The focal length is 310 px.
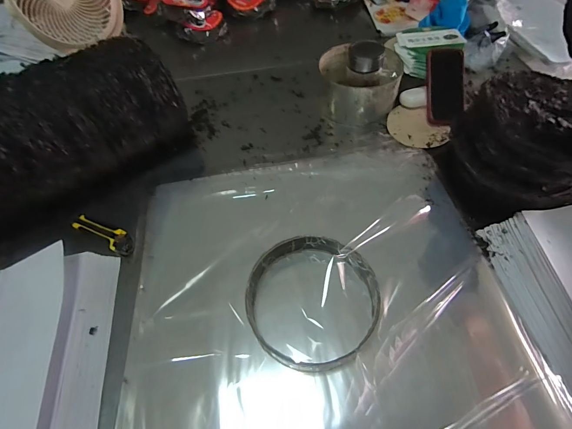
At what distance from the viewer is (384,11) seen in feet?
3.44

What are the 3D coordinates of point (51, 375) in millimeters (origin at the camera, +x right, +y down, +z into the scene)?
(-318, 218, 422)

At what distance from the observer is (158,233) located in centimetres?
56.5

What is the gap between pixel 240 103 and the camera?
2.648 ft

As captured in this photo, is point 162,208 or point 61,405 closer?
point 61,405

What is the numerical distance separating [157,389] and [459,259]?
0.49 metres

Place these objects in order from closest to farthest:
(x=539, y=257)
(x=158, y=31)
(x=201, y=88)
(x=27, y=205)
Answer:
(x=539, y=257) < (x=27, y=205) < (x=201, y=88) < (x=158, y=31)

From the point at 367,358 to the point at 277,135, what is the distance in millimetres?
501

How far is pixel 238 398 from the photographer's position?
1.336 feet

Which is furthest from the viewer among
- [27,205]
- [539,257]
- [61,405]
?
[27,205]

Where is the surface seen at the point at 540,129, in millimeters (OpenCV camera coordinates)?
(365, -122, 446)

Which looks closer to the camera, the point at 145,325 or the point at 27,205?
the point at 145,325

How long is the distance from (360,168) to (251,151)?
9.58 inches

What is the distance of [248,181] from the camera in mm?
623

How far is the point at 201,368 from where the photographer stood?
1.423 ft

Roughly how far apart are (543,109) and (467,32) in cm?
49.8

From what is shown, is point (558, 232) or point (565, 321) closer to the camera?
point (565, 321)

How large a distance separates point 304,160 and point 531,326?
0.47 meters

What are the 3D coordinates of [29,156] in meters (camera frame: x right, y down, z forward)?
(-0.431, -0.098, 0.523)

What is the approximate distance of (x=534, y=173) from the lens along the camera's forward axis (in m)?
0.45

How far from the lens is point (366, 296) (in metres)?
0.45

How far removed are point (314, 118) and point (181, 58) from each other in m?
0.59

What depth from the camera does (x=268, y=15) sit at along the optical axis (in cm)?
107.2
